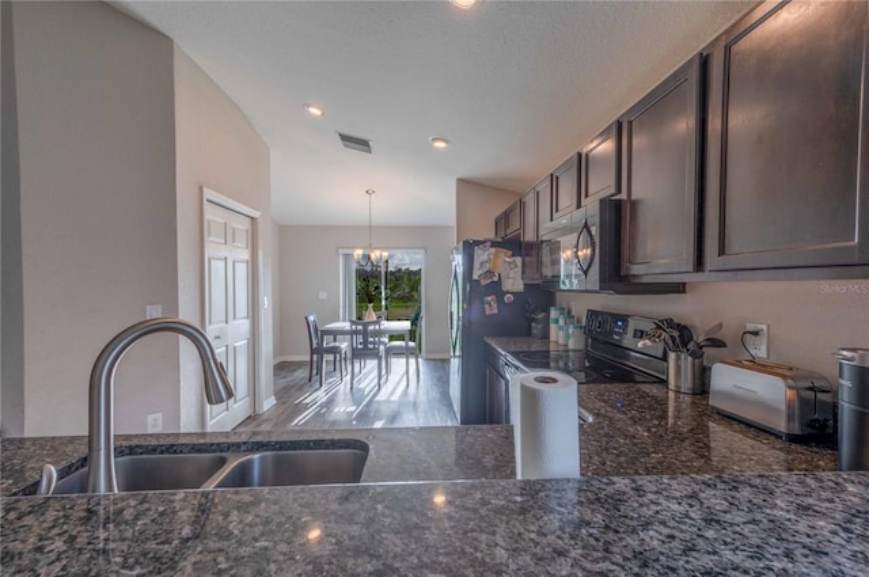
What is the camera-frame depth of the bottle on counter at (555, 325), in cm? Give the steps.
Edge pixels: (559, 306), (551, 342)
Real size across the view ≈ 28.6 cm
Apparent size = √((559 − 551)² + (342 − 306)²) = 37 px
Focal length ≈ 360 px
Distance from the camera = focal length × real size ÷ apparent size = 360 × 28.6 ÷ 37 = 278.3 cm
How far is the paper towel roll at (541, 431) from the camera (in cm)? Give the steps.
Edge pixels: (542, 370), (545, 479)
Real size across the view ≈ 18.7 cm
Apparent size = √((545 − 542)² + (479 − 370)²) = 109 px
Distance from the camera = focal length × real size ÷ apparent size = 360 × 18.7 ÷ 109 = 61.8 cm
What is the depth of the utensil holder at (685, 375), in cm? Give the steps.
Edge pixels: (684, 352), (685, 394)
Real size across the view ≈ 16.4 cm
Apparent size = √((685 − 684)² + (394 − 352)²) = 42 px
Distance from the camera = focal length × real size ÷ apparent size = 360 × 16.4 ÷ 42 = 140.6 cm
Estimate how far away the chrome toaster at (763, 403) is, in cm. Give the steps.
Edge pixels: (708, 385), (834, 411)
Real size across the view ≈ 34.7 cm
Apparent size = √((834 − 708)² + (411 − 385)²) = 129 px
Distance from the camera = focal length × real size ÷ apparent size = 360 × 34.7 ÷ 129 = 96.8 cm
